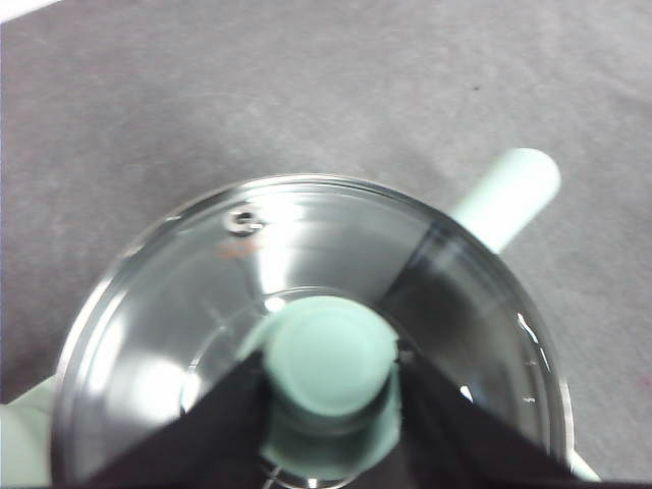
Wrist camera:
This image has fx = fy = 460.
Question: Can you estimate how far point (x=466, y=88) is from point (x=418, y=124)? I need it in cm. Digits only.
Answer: 6.2

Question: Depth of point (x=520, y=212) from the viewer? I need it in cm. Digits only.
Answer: 21.3

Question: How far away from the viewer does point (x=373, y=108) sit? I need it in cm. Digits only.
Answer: 38.2

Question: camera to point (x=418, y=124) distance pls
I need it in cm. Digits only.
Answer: 38.0

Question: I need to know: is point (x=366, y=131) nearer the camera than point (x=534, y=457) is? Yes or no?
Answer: No.

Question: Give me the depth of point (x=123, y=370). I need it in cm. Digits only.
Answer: 14.5

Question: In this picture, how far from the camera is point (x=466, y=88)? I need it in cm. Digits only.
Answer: 40.1

